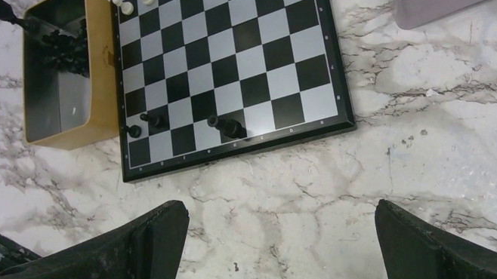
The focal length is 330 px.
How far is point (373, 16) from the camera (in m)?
0.325
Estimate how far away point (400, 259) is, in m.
0.115
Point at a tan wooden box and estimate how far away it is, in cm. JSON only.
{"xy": [69, 105], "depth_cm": 45.3}
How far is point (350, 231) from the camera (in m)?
0.311
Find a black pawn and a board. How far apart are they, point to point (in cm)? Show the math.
Black pawn: pixel (228, 126), depth ≈ 33.9 cm
Board: pixel (228, 50), depth ≈ 35.8 cm
Difference across the image ≈ 8.6 cm
Depth difference = 35.8 - 33.9 = 1.9 cm
Total distance = sqrt(difference across the image^2 + depth difference^2) = sqrt(8.6^2 + 1.9^2) = 8.8 cm
